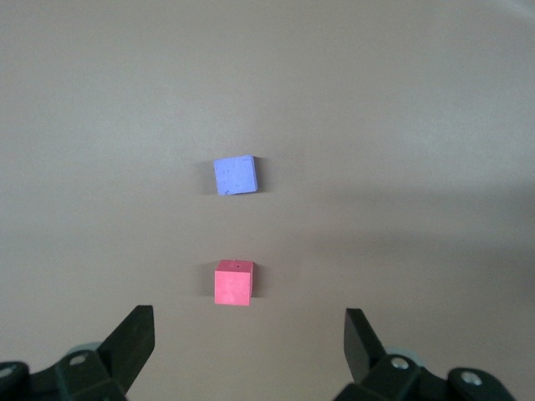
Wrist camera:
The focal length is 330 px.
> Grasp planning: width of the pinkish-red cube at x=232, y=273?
64 mm
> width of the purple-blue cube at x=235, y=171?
63 mm
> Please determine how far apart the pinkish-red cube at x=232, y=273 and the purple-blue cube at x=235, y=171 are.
170 mm
